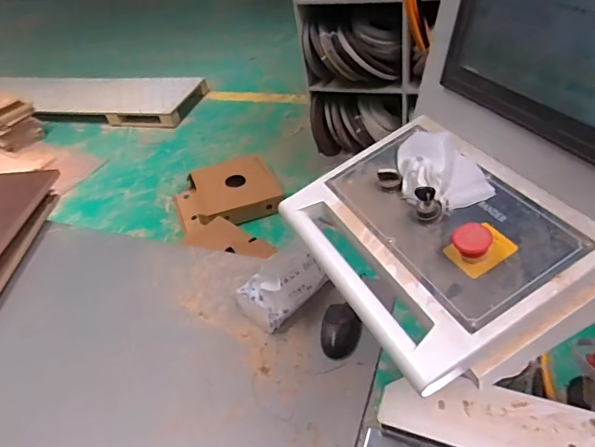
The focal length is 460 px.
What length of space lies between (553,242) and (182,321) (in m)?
0.68

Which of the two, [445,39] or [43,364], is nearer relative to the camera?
[445,39]

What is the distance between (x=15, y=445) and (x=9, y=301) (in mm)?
329

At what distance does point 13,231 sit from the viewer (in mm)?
1119

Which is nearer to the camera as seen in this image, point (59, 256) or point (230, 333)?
point (230, 333)

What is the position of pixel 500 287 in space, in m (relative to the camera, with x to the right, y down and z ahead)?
(0.202, 0.063, 0.460)

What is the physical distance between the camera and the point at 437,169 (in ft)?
1.80

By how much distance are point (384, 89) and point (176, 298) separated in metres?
1.55

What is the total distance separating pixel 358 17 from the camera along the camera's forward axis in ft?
6.85

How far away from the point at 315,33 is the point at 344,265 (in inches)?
73.44

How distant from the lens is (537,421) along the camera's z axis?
651 millimetres

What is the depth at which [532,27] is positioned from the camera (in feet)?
1.60

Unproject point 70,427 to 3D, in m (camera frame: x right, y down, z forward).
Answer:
(-0.396, 0.354, 0.804)

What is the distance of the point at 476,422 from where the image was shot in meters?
0.67

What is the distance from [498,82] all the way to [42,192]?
112.2cm

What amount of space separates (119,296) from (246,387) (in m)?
0.37

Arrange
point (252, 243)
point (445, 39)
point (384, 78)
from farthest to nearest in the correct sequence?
point (384, 78), point (252, 243), point (445, 39)

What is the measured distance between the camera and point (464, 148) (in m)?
0.59

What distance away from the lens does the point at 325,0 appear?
2.03m

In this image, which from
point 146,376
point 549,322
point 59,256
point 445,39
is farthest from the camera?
point 59,256

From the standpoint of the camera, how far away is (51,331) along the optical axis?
958 mm

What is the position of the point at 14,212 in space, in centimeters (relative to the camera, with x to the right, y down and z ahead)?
(-70.9, -2.7, 115.9)
